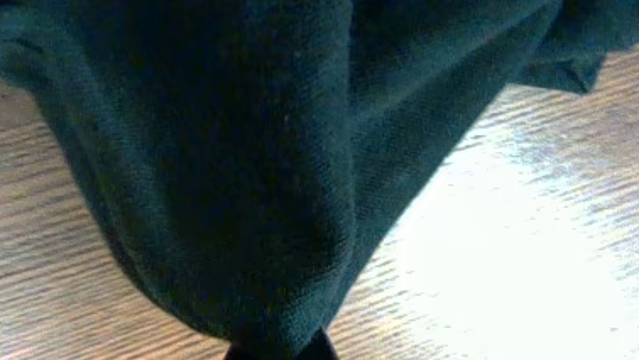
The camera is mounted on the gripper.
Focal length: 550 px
Q1. Distance of point (132, 237) from the lens? Give it in inches. A rough figure will do.
A1. 4in

Q2. I wonder if point (507, 51) is further away from the camera than point (146, 31).
A2. yep

Q3. Find the distance between point (628, 332) and the camera. Give it in inches. A rough figure will do.
A3. 7in

Q4. How far from the camera would you say point (10, 234) is? Give it in inches. A rough figure will do.
A4. 4in

Q5. Find the distance between point (617, 350) and the camera. Give it in inches. A rough figure will do.
A5. 7in

Q6. Quick sanity check: point (124, 129) more than 3in out from the camera?
A6. yep

